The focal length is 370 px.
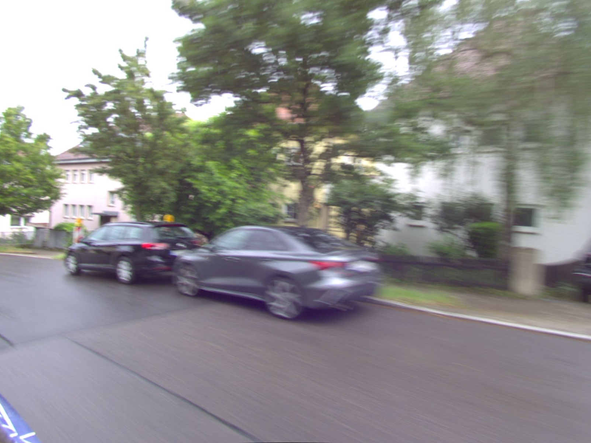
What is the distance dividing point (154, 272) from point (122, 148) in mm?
6356

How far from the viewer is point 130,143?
13.2 meters

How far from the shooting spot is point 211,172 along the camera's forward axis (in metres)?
16.5

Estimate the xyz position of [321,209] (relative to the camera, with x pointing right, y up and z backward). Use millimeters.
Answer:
(1408, 618, -19889)

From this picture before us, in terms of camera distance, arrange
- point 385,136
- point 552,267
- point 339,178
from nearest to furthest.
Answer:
point 385,136, point 552,267, point 339,178

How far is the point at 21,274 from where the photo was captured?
35.9ft

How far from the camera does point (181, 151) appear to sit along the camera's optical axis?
47.5 feet

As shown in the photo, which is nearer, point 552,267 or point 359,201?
point 552,267

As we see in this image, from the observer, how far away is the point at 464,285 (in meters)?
9.99

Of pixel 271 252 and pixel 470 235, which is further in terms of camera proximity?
pixel 470 235

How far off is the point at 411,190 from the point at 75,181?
2875cm

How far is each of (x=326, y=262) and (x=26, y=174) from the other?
881 inches

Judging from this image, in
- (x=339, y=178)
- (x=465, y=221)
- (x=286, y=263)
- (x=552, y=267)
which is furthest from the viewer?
(x=465, y=221)

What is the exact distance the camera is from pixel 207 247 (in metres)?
6.80

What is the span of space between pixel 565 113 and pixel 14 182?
85.7 ft

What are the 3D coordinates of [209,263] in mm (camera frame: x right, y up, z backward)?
(-1595, -762, -6795)

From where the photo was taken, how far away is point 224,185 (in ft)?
53.4

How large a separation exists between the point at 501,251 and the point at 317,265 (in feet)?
24.7

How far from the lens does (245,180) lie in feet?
57.4

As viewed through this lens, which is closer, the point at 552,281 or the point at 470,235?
the point at 552,281

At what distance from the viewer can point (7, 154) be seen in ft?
67.3

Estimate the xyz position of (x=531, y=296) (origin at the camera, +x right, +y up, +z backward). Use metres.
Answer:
(5.64, -1.74, -8.89)

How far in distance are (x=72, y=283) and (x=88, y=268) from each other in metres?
0.70
